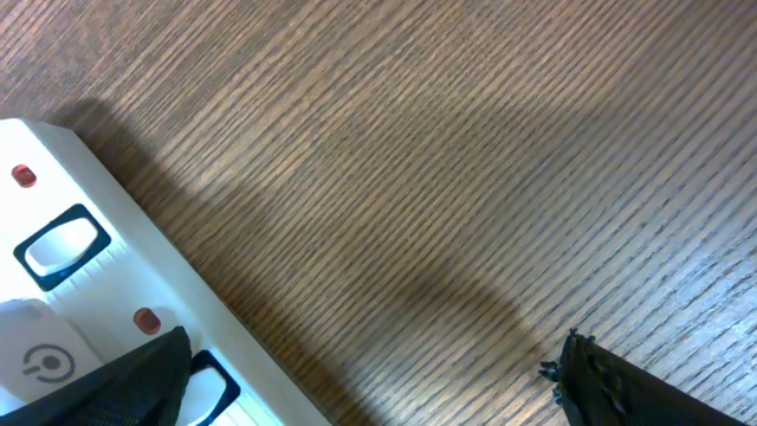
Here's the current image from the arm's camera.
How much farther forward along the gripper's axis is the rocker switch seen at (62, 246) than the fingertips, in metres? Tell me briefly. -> About 0.016 metres along the axis.
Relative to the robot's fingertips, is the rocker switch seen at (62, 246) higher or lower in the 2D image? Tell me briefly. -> In the 2D image, the rocker switch seen at (62, 246) appears higher than the robot's fingertips.
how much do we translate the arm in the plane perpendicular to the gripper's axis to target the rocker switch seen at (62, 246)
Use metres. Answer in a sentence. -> The move is 0.084 metres left and 0.020 metres up.
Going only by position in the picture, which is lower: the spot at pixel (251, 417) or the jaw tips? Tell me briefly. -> In the picture, the spot at pixel (251, 417) appears lower than the jaw tips.
